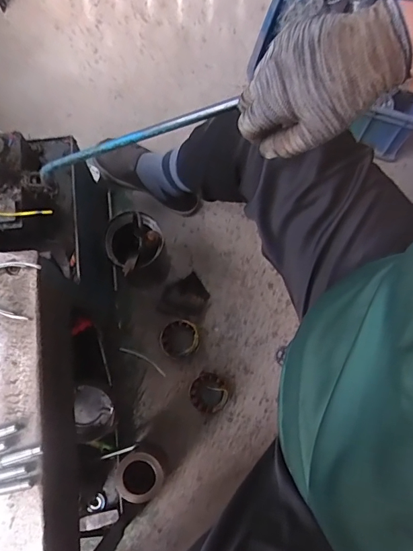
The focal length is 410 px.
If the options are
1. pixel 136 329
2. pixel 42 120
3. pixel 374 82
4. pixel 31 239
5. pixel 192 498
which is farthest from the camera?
pixel 42 120

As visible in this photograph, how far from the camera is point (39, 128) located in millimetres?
1069

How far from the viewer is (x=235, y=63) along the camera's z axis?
1.145 metres

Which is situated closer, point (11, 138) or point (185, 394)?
point (11, 138)

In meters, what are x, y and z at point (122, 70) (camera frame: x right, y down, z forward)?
(-0.220, -0.526, 1.136)

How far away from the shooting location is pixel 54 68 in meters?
1.136

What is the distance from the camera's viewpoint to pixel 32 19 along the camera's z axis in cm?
116.9

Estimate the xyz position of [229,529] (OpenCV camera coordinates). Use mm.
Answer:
(29, 318, 488)

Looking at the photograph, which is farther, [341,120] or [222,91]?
[222,91]

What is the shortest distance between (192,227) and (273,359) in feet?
1.188

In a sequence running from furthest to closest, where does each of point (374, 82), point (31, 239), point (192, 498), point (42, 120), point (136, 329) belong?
point (42, 120) > point (136, 329) > point (192, 498) > point (31, 239) > point (374, 82)

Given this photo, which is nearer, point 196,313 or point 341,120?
point 341,120

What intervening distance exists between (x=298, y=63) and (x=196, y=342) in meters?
0.611

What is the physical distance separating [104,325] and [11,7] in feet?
3.013

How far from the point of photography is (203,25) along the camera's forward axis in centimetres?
116.2

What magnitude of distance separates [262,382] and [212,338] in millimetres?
149

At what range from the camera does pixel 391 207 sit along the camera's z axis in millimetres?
564

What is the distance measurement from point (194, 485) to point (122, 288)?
457mm

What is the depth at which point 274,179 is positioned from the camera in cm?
52.5

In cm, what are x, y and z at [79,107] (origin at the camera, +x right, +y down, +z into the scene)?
(-32.1, -41.5, 108.8)

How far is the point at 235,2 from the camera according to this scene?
3.881 feet

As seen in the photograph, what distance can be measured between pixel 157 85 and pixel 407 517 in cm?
111.7

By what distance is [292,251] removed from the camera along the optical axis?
1.924 ft
